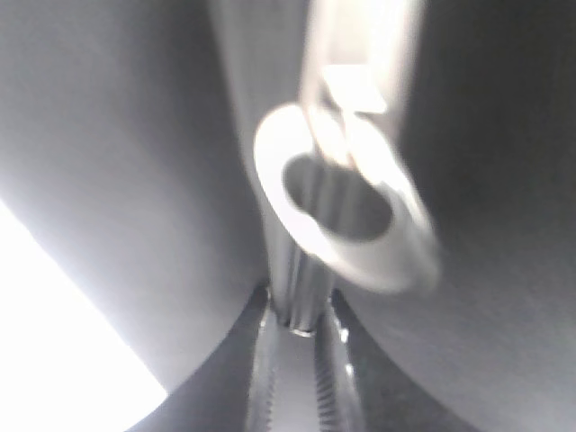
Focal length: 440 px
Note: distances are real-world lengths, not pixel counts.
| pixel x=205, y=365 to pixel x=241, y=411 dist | 1.6 centimeters |
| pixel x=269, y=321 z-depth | 9.7 centimeters |
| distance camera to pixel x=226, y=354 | 8.4 centimeters |
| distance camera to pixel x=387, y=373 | 7.9 centimeters |
